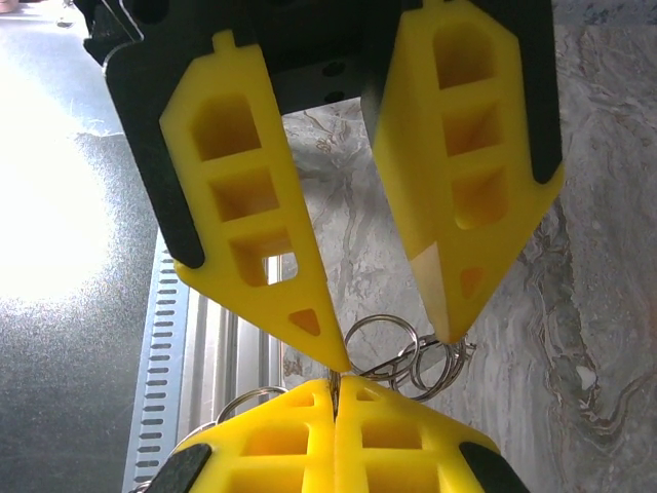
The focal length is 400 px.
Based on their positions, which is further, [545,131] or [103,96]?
[103,96]

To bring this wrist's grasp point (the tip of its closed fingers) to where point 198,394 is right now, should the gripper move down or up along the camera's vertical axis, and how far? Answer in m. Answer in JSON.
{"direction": "down", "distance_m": 0.097}

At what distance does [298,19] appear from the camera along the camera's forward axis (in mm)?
87

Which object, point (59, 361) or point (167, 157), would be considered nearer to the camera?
point (167, 157)

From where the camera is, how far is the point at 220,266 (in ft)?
0.244

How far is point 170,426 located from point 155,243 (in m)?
0.183

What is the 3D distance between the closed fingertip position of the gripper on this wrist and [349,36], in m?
0.088

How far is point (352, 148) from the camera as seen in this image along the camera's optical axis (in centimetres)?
49.0

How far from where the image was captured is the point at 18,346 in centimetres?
36.8

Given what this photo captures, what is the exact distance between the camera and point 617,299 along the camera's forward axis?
0.420 meters

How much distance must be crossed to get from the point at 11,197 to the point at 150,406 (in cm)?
28.6

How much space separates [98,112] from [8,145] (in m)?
0.105

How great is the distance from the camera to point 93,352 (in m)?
0.371

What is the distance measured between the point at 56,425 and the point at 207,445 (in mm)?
371

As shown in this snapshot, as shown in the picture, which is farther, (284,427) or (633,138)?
(633,138)

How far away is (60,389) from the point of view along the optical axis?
354mm

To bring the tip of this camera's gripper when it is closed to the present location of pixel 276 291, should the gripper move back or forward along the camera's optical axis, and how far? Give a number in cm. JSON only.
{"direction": "back", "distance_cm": 1.7}

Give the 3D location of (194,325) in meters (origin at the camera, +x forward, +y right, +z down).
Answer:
(0.386, -0.130, 0.075)

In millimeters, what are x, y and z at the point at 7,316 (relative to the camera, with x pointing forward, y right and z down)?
(380, -309, 67)

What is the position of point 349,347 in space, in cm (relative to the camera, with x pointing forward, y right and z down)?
(38.3, 1.9, 9.6)

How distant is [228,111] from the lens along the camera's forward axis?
2.87 inches

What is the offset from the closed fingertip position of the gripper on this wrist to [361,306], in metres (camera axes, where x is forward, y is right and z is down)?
(0.308, 0.031, 0.024)

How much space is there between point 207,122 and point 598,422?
1.434 feet

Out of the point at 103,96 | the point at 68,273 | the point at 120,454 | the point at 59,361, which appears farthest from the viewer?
the point at 103,96

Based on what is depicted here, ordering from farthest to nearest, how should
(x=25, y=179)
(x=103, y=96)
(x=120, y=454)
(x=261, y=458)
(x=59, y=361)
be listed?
1. (x=103, y=96)
2. (x=25, y=179)
3. (x=59, y=361)
4. (x=120, y=454)
5. (x=261, y=458)

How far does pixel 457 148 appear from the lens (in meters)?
0.082
